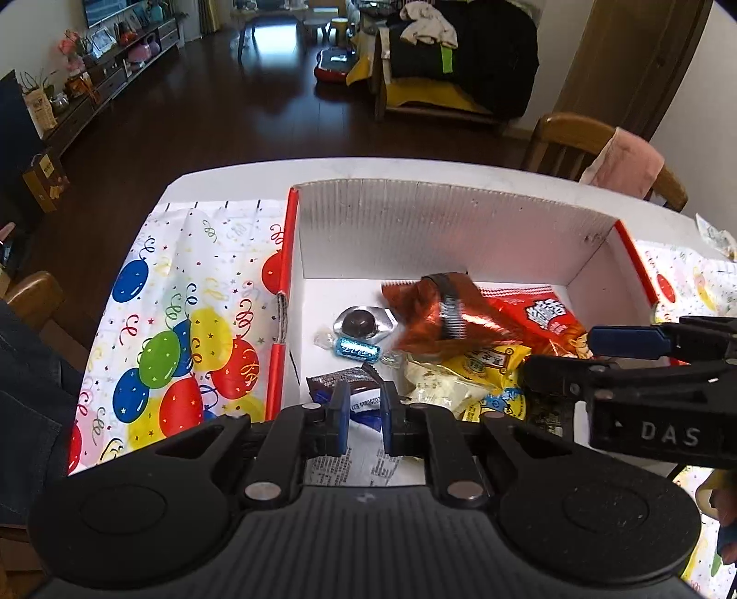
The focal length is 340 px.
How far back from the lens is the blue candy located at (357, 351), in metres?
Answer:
0.265 m.
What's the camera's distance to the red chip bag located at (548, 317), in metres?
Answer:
0.271 m.
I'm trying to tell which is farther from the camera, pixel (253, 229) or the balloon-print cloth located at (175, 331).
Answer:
Pixel (253, 229).
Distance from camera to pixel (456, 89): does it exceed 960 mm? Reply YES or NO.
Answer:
YES.
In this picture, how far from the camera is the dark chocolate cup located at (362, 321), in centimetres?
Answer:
28.4 cm.
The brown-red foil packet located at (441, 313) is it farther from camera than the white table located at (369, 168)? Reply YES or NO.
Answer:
NO.
